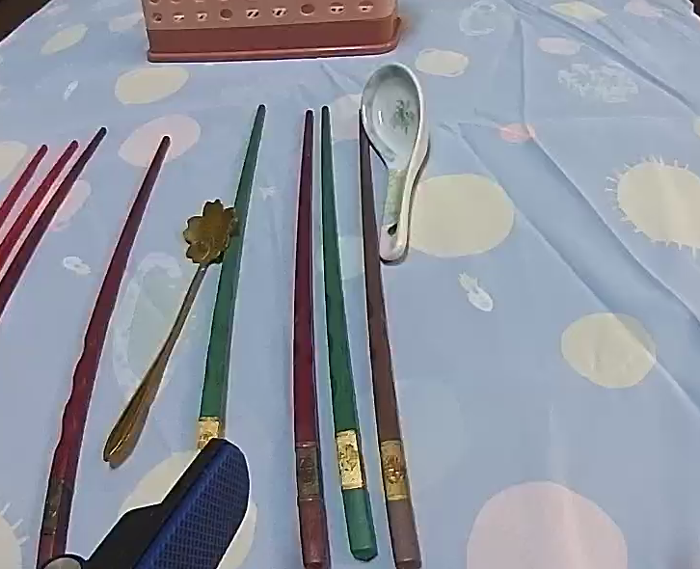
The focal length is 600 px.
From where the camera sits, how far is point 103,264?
0.831ft

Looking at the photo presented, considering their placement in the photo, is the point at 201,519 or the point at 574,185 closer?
the point at 201,519

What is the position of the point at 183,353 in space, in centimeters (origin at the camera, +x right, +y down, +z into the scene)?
(-6.2, 2.5, 21.5)

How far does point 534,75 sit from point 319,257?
195 millimetres

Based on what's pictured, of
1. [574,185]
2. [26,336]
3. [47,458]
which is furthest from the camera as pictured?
[574,185]

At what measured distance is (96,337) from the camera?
0.22 metres

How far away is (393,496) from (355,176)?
0.16 meters

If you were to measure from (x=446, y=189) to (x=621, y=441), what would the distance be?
140 mm

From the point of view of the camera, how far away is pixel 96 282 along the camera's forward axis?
246 mm

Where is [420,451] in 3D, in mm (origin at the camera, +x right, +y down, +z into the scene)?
(20, 51, 178)

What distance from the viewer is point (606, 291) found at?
0.21 m

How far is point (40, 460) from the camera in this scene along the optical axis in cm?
18.7

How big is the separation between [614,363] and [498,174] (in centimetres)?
11.5

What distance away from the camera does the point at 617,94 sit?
1.051 feet

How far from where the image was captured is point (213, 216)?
25.3cm

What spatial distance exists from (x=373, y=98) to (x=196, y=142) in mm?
99

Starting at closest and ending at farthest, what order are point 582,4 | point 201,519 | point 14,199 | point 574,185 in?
point 201,519, point 574,185, point 14,199, point 582,4

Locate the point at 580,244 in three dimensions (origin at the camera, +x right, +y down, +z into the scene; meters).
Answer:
(0.095, -0.017, 0.234)

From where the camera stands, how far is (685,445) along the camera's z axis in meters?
0.17

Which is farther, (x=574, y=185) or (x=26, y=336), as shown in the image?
(x=574, y=185)

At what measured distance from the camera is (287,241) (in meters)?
0.25

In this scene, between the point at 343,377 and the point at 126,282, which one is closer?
the point at 343,377

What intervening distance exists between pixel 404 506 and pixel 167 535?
90 mm
